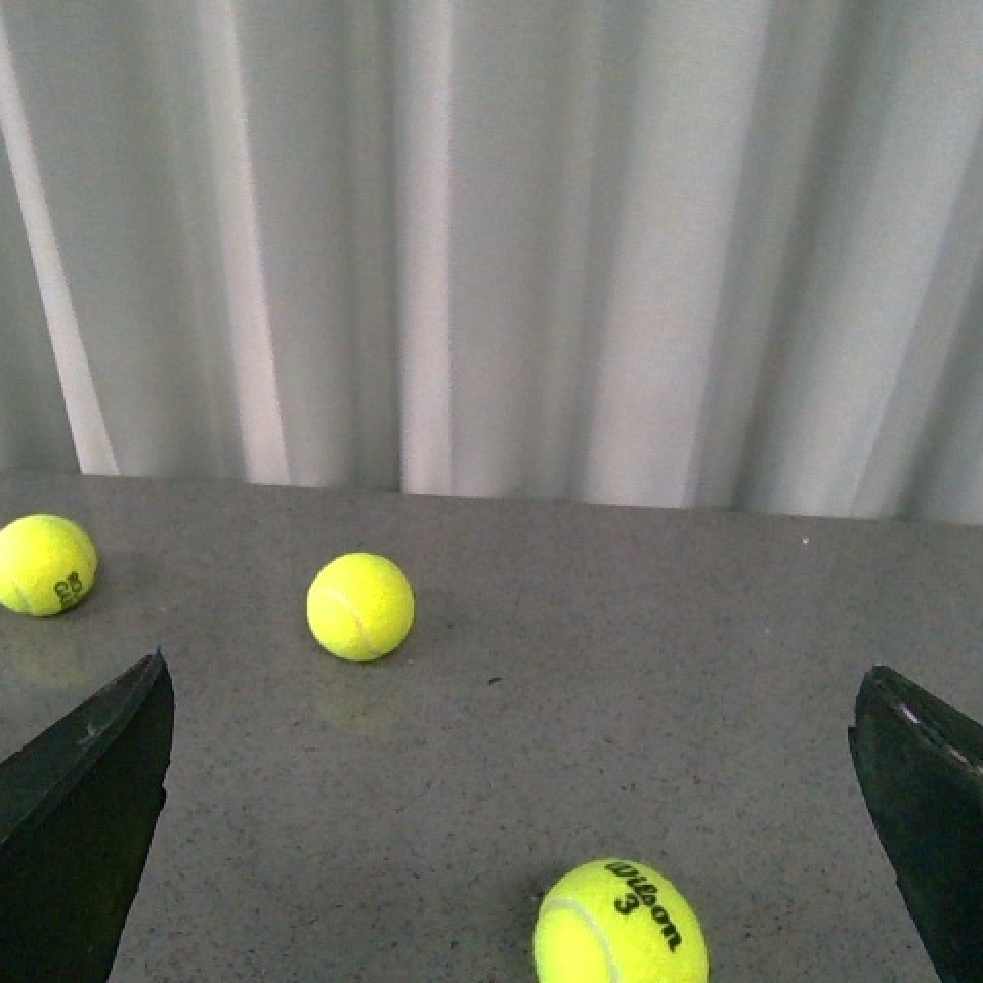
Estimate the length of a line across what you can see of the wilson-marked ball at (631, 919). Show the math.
Physical size ≈ 6.2 cm
Endpoints: (537, 919), (697, 919)
Size in the image = 697 - 537 = 160 px
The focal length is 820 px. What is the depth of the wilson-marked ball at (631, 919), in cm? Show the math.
Depth = focal length × physical size / size in the image = 820 × 6.2 / 160 = 31.8 cm
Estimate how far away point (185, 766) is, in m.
0.45
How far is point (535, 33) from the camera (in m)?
0.54
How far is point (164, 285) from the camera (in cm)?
66.4
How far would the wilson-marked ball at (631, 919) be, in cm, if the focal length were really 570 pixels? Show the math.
Depth = focal length × physical size / size in the image = 570 × 6.2 / 160 = 22.1 cm
